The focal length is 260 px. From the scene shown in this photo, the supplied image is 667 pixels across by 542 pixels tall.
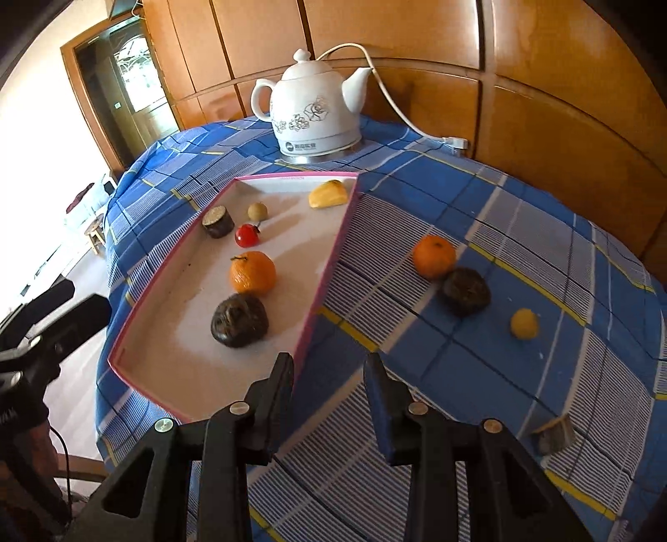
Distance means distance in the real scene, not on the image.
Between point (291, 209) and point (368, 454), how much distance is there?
0.274 meters

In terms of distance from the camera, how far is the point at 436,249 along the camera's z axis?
204 millimetres

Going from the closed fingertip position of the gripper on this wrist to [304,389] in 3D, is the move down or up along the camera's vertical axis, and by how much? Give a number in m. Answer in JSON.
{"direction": "down", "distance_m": 0.036}

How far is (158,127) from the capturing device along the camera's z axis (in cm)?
288.1

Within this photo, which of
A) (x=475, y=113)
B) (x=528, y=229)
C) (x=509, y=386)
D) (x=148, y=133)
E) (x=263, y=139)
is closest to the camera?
(x=509, y=386)

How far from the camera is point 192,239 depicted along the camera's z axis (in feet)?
0.934

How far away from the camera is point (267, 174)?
1.057 feet

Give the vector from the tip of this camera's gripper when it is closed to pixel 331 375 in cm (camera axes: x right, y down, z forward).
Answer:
(0.1, 2.6, 5.5)

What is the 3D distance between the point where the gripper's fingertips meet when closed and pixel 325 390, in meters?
0.060

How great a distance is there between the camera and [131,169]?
1.991ft

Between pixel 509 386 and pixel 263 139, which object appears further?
pixel 263 139

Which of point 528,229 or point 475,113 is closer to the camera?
point 528,229

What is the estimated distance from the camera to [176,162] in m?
0.590

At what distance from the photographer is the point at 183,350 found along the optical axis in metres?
0.209

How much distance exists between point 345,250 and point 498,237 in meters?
0.180

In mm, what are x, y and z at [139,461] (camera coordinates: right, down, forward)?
(-53, 48, 45)

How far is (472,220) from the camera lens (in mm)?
263

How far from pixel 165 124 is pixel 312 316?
4.716 meters

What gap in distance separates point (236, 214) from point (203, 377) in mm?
220

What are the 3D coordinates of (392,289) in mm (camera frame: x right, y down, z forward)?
(58, -1, 223)

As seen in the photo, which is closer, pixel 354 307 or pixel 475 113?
pixel 354 307

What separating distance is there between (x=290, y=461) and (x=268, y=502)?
0.124 feet

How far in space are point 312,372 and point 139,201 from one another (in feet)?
1.988

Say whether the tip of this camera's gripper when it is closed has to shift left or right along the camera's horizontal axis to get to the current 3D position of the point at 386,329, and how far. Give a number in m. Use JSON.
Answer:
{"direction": "right", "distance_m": 0.046}

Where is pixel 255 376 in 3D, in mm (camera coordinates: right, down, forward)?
(-57, 67, 188)

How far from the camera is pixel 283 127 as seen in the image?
34.7cm

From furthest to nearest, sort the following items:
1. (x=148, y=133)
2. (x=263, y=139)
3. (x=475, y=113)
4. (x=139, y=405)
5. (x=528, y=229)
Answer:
(x=148, y=133) > (x=263, y=139) > (x=475, y=113) > (x=528, y=229) > (x=139, y=405)
